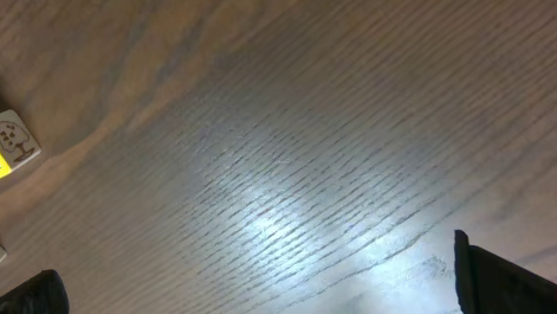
i need the depth for the surface at (421, 303)
Use millimeters.

274 mm

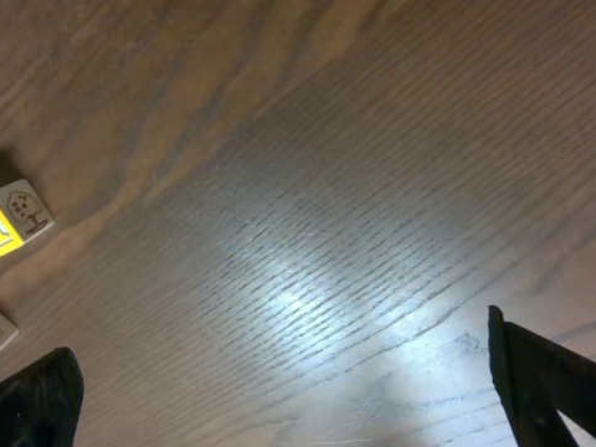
i need the depth for the surface at (493, 143)
Use millimeters.

212 mm

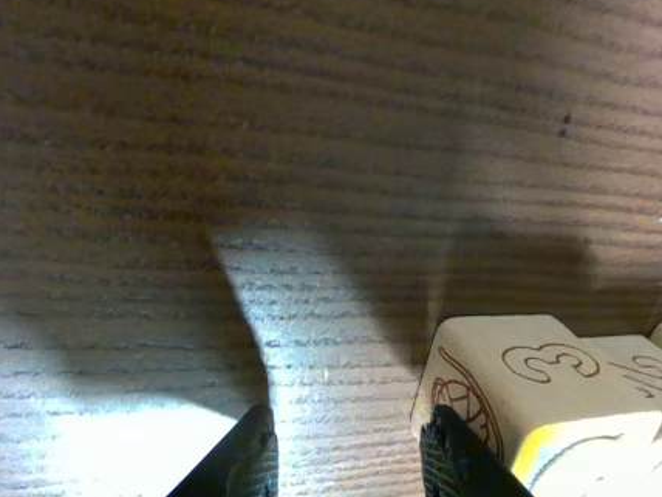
i need the depth for the surface at (127, 380)
Use millimeters.

86 mm

